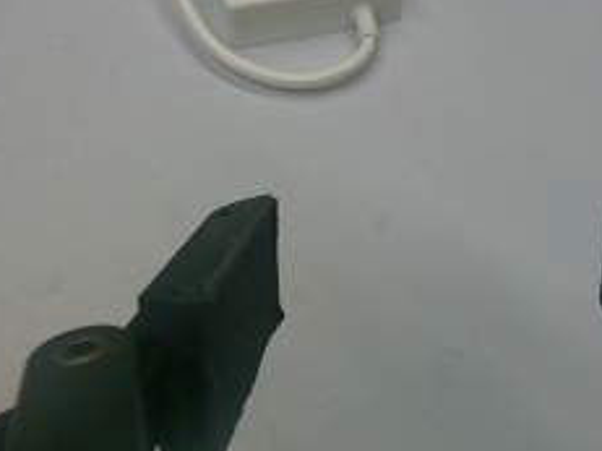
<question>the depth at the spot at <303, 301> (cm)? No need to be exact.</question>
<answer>21 centimetres</answer>
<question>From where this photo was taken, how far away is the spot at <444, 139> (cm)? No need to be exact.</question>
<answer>24 centimetres</answer>
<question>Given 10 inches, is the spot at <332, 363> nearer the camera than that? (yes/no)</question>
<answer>yes</answer>
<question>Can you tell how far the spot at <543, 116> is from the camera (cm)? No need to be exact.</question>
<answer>25 centimetres</answer>
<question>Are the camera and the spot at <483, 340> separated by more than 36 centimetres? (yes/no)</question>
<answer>no</answer>
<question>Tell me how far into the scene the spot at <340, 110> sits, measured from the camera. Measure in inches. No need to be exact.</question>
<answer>10 inches</answer>
